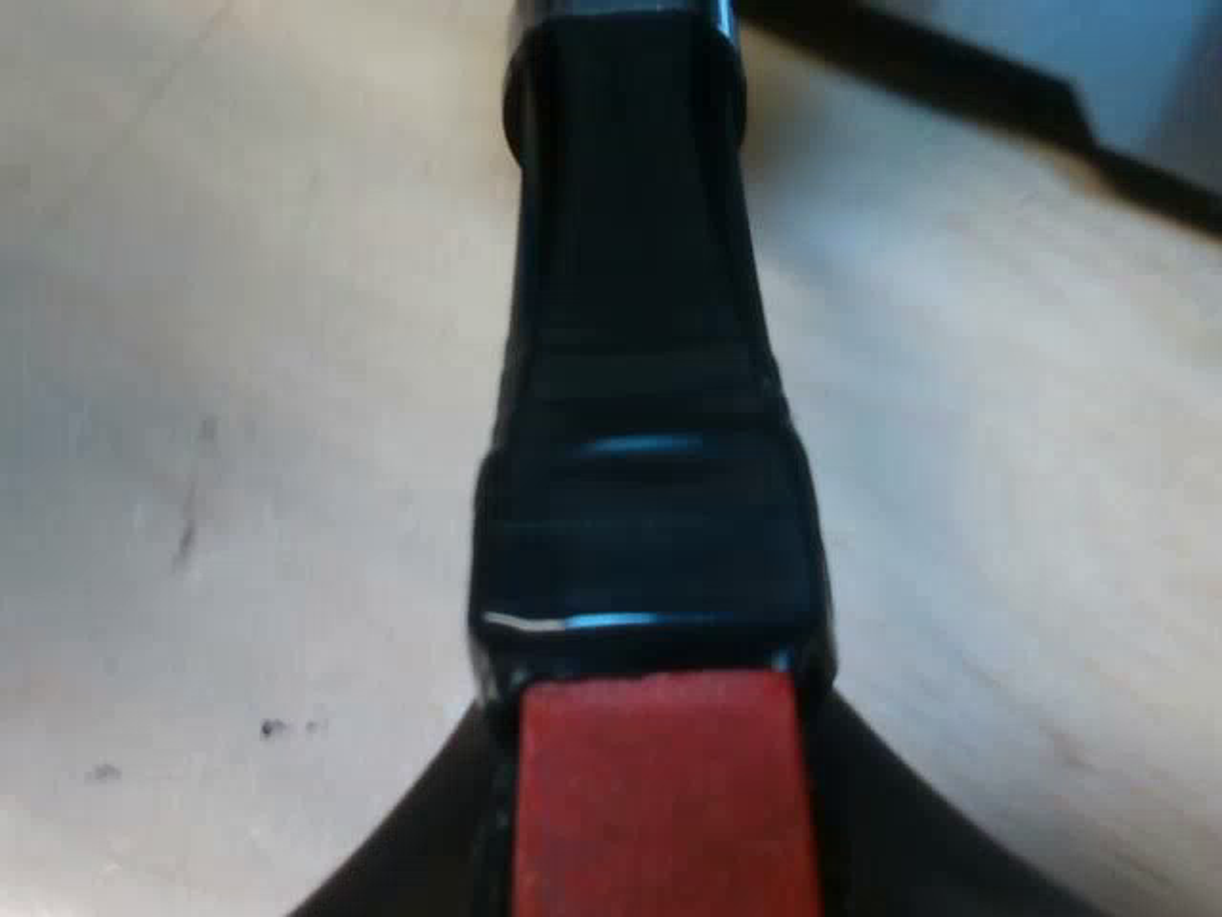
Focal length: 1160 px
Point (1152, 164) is 2 cm above the table.
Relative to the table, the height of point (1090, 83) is 3 cm.
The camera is 19 cm above the table.
